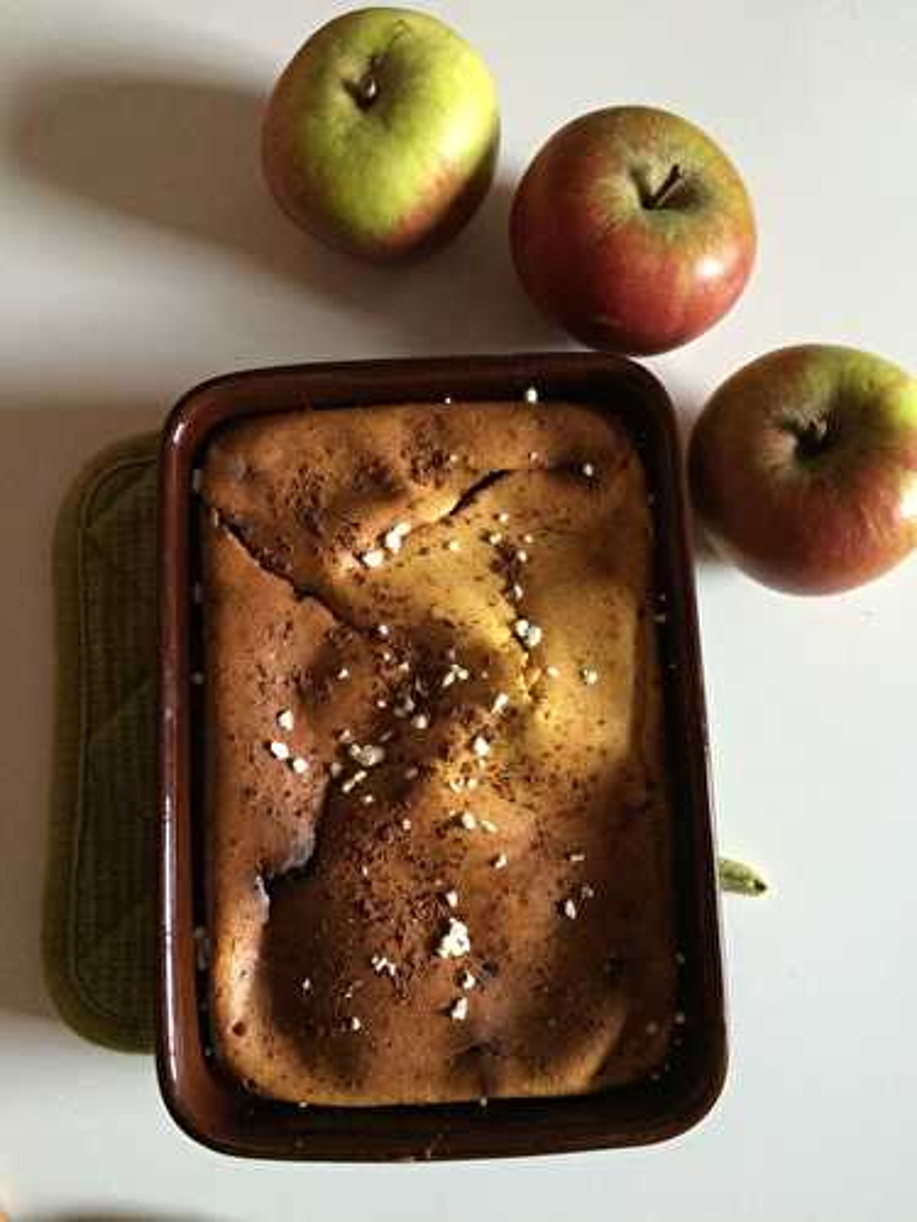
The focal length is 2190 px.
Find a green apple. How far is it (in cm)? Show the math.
Location: (382, 133)
Edges: (348, 250), (416, 13)
Size in pixels = √((416 − 348)² + (250 − 13)²) = 247 px
Physical size ≈ 7.6 cm
Depth = focal length × physical size ÷ size in pixels = 2190 × 7.6 ÷ 247 = 67.4 cm
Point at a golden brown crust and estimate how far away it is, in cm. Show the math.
Location: (409, 844)
Edges: (419, 409), (448, 1098)
Size in pixels = √((448 − 419)² + (1098 − 409)²) = 690 px
Physical size ≈ 20.6 cm
Depth = focal length × physical size ÷ size in pixels = 2190 × 20.6 ÷ 690 = 65.4 cm
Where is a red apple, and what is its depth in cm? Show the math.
Location: (632, 230)
Edges: (563, 128), (703, 331)
Size in pixels = √((703 − 563)² + (331 − 128)²) = 247 px
Physical size ≈ 7.6 cm
Depth = focal length × physical size ÷ size in pixels = 2190 × 7.6 ÷ 247 = 67.4 cm
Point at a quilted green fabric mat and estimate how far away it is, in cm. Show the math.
Location: (116, 753)
Edges: (106, 450), (130, 1047)
Size in pixels = √((130 − 106)² + (1047 − 450)²) = 597 px
Physical size ≈ 19.0 cm
Depth = focal length × physical size ÷ size in pixels = 2190 × 19.0 ÷ 597 = 69.7 cm
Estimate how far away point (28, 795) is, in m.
0.704
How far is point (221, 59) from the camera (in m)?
0.730
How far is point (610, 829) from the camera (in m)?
0.654
